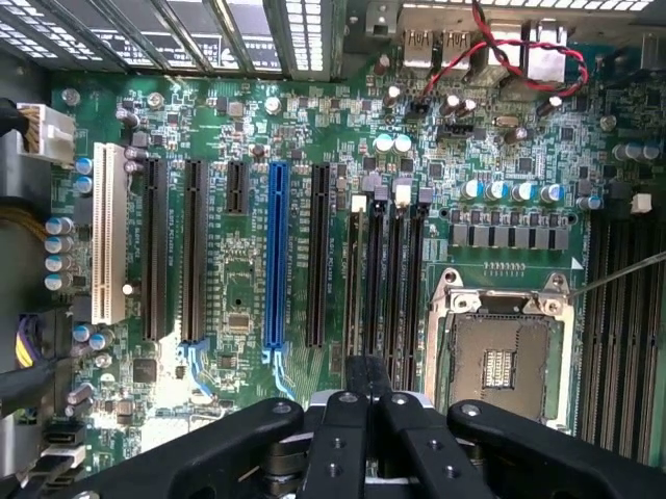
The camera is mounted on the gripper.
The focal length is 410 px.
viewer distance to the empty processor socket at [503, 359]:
8.3 in
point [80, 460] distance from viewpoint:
8.2 in
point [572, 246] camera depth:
8.3 in
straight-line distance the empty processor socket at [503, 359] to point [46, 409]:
8.9 in
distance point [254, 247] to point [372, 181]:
2.7 in
